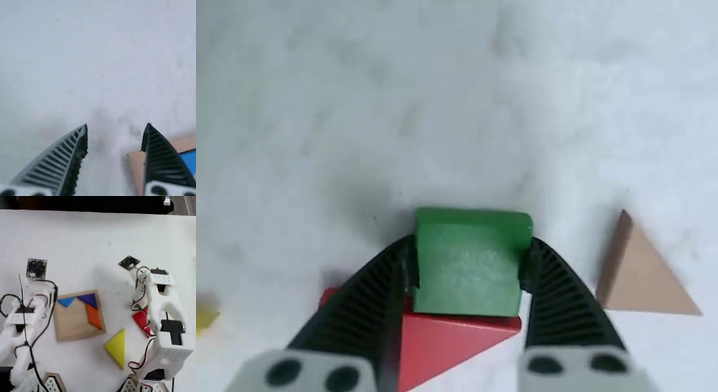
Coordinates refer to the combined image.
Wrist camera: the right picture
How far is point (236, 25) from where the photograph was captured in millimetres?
91

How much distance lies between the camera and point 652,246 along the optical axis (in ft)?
0.35

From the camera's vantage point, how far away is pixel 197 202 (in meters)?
0.11

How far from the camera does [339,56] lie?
0.09 meters

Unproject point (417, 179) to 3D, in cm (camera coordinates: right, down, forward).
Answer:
(-1.4, -0.5, 10.7)

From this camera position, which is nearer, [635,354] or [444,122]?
[444,122]

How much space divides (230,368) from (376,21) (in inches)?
5.29

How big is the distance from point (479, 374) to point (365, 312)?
69mm

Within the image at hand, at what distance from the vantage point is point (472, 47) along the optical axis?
9.3 cm

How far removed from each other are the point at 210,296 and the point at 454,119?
0.10 meters

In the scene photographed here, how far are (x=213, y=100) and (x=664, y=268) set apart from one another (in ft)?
0.45

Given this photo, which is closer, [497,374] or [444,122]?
[444,122]

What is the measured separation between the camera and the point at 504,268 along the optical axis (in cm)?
11.3

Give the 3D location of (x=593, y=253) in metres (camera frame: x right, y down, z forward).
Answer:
(0.041, 0.018, 0.118)

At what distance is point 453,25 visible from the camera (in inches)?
3.60

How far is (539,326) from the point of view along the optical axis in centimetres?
8.6
